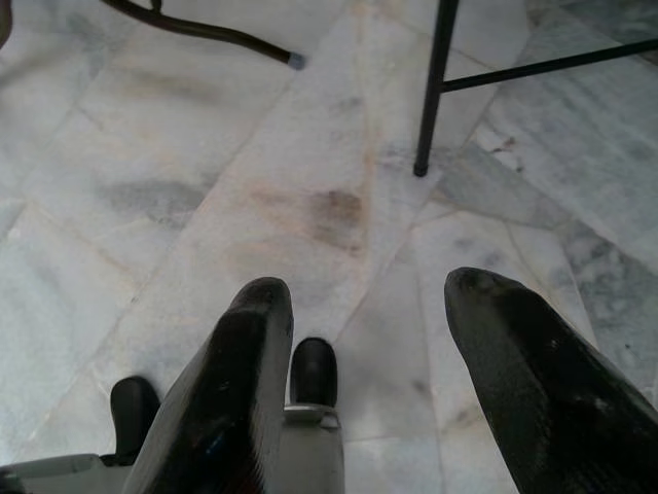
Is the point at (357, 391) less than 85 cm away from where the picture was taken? Yes
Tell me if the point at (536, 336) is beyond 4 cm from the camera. Yes
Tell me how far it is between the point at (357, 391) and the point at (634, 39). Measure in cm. 78.1
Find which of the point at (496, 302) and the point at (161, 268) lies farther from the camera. point at (161, 268)
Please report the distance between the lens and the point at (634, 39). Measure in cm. 73.7
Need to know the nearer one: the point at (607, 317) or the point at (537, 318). point at (537, 318)
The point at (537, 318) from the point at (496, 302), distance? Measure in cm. 0.8
